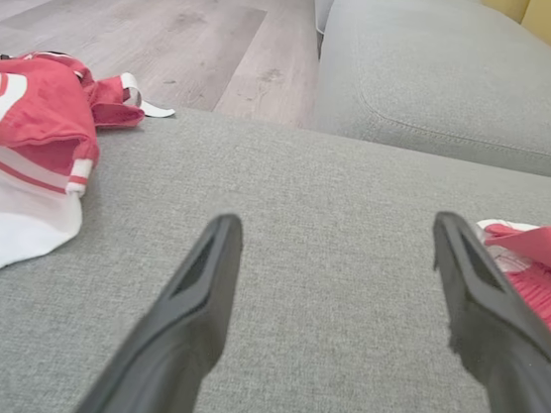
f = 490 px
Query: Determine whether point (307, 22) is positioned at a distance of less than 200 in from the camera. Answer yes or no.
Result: yes
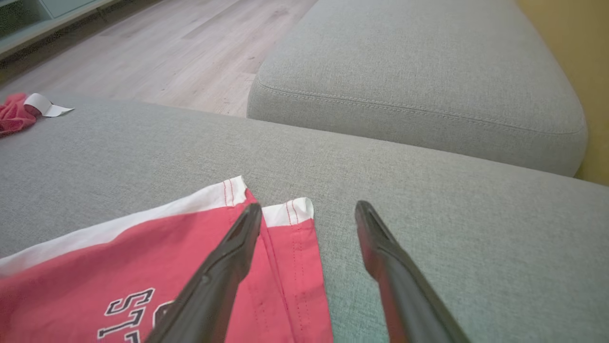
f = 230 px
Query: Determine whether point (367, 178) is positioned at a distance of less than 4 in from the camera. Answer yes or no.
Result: no
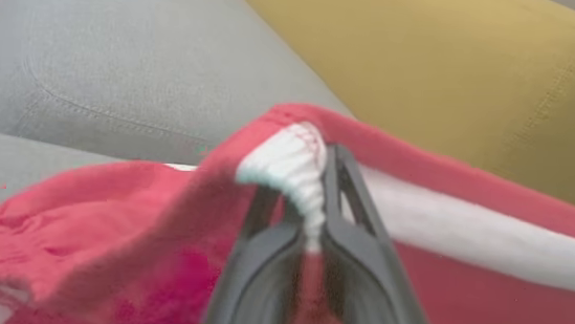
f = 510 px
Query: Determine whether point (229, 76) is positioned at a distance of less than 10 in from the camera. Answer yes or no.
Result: no
